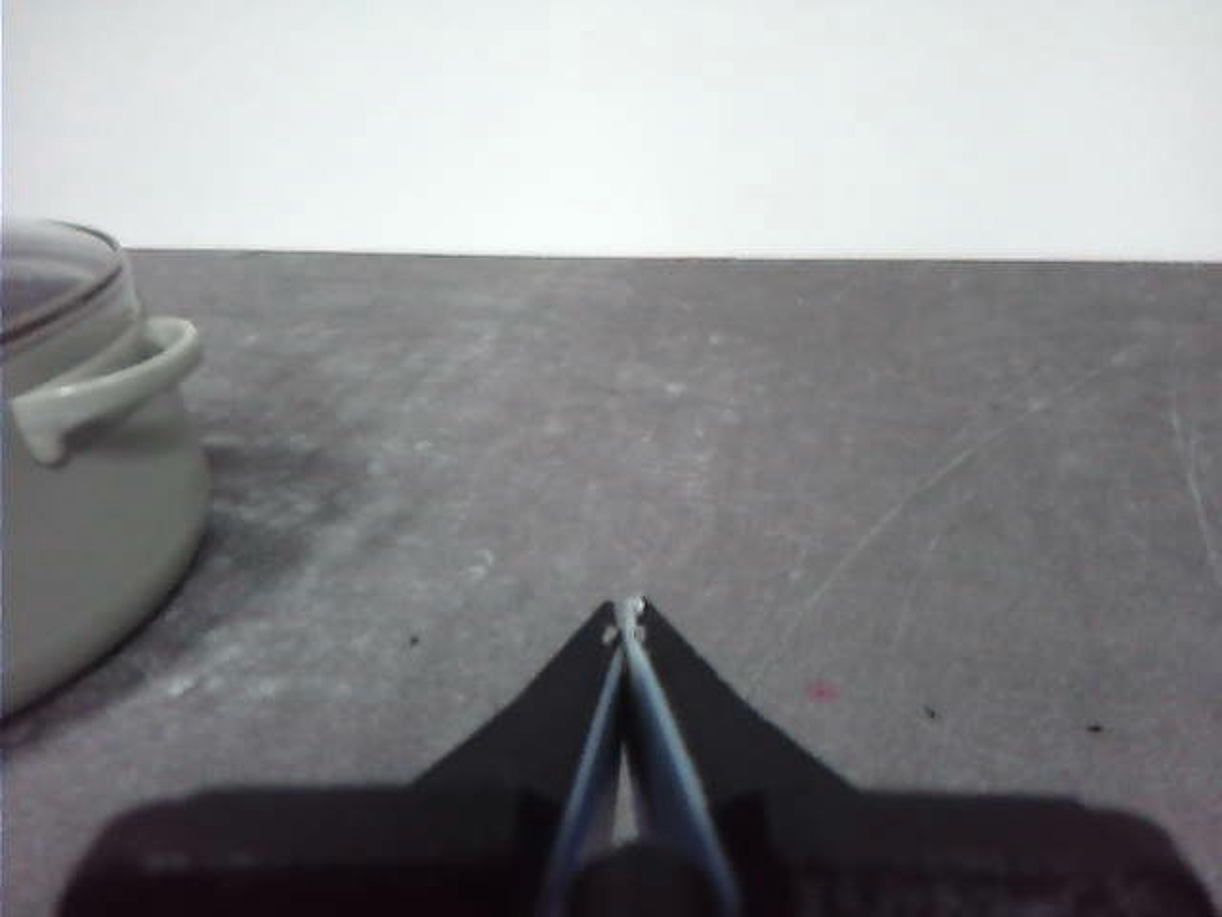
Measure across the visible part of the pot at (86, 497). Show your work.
Physical size ≈ 17.1 cm
Edges: (105, 235), (105, 654)
Size in the image = 654 - 235 = 419 px
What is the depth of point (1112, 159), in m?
0.672
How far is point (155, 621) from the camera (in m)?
0.362
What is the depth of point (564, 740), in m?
0.087
